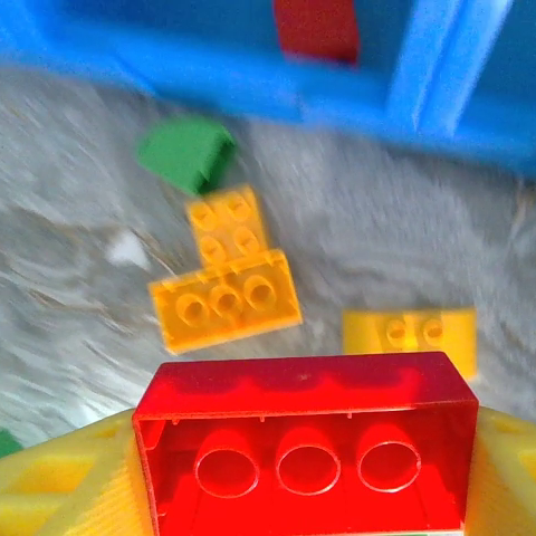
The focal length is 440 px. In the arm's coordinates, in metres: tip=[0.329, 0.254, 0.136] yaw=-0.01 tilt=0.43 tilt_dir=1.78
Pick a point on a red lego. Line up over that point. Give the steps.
Red lego: pixel (346, 443)
Where the gripper would land: (304, 433)
Offset right in the picture ≈ 0.009 m
Offset up in the picture ≈ 0.002 m
Picture right, in the arm's axes = (cos(yaw), sin(yaw)) = (cos(-0.01), sin(-0.01)) = (1.000, -0.010)
Picture up, in the arm's axes = (-sin(yaw), cos(yaw)) = (0.010, 1.000)
Move = offset right × picture right + offset up × picture up = 0.009 × (1.000, -0.010) + 0.002 × (0.010, 1.000) = (0.009, 0.002) m
Target = tip + move = (0.329, 0.254) + (0.009, 0.002) = (0.338, 0.256) m
Distance to move = √(0.009² + 0.002²) = 0.009 m
Lined up before the move (within 0.02 m)? 0.009 < 0.02, so yes
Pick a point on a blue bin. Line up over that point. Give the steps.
Blue bin: pixel (533, 86)
Where the gripper would land: (304, 433)
Offset right in the picture ≈ 0.096 m
Offset up in the picture ≈ 0.114 m
Picture right, in the arm's axes = (cos(yaw), sin(yaw)) = (cos(-0.01), sin(-0.01)) = (1.000, -0.010)
Picture up, in the arm's axes = (-sin(yaw), cos(yaw)) = (0.010, 1.000)
Move = offset right × picture right + offset up × picture up = 0.096 × (1.000, -0.010) + 0.114 × (0.010, 1.000) = (0.097, 0.113) m
Target = tip + move = (0.329, 0.254) + (0.097, 0.113) = (0.426, 0.367) m
Distance to move = √(0.097² + 0.113²) = 0.149 m
Lined up before the move (within 0.02 m)? 0.149 ≥ 0.02, so no
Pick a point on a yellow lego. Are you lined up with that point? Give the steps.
Yellow lego: pixel (448, 329)
Where the gripper would land: (304, 433)
Offset right in the picture ≈ 0.053 m
Offset up in the picture ≈ 0.005 m
Picture right, in the arm's axes = (cos(yaw), sin(yaw)) = (cos(-0.01), sin(-0.01)) = (1.000, -0.010)
Picture up, in the arm's axes = (-sin(yaw), cos(yaw)) = (0.010, 1.000)
Move = offset right × picture right + offset up × picture up = 0.053 × (1.000, -0.010) + 0.005 × (0.010, 1.000) = (0.053, 0.004) m
Target = tip + move = (0.329, 0.254) + (0.053, 0.004) = (0.382, 0.258) m
Distance to move = √(0.053² + 0.004²) = 0.053 m
Lined up (within 0.02 m)? 0.053 ≥ 0.02, so no
